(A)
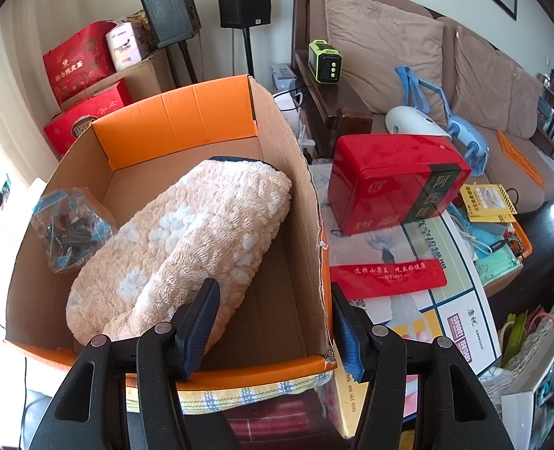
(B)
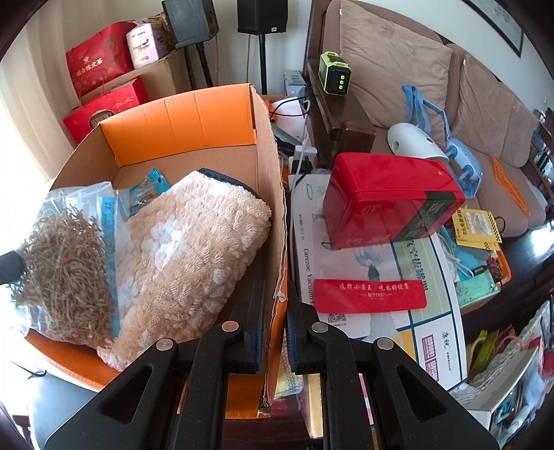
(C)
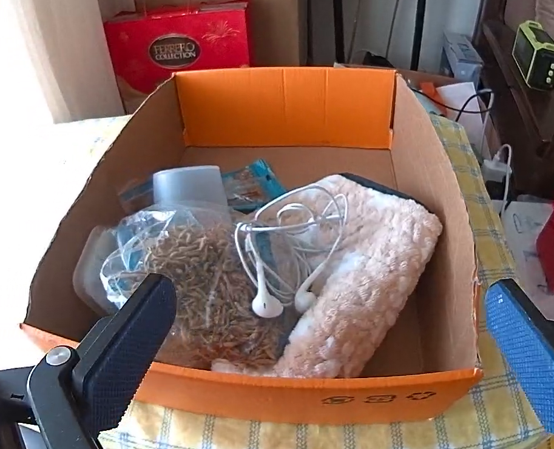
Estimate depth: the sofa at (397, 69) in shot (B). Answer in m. 0.508 m.
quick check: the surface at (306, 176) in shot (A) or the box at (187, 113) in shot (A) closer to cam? The surface at (306, 176) in shot (A).
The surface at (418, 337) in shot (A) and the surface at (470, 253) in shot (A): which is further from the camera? The surface at (470, 253) in shot (A).
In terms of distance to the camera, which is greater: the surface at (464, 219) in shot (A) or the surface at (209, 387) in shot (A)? The surface at (464, 219) in shot (A).
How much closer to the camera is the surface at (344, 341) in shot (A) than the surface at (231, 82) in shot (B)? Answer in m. 0.746 m.
